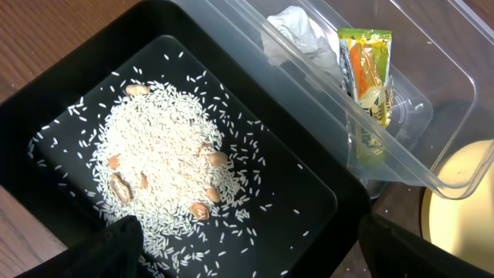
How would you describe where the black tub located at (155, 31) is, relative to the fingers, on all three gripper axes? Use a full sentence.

From the current fingertip position, the black tub is reached by moving 89 mm to the left, 61 mm up and 189 mm forward.

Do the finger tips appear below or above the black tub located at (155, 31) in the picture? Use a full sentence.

The finger tips appear below the black tub located at (155, 31) in the picture.

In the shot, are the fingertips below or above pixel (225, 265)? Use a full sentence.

In the shot, the fingertips are above pixel (225, 265).

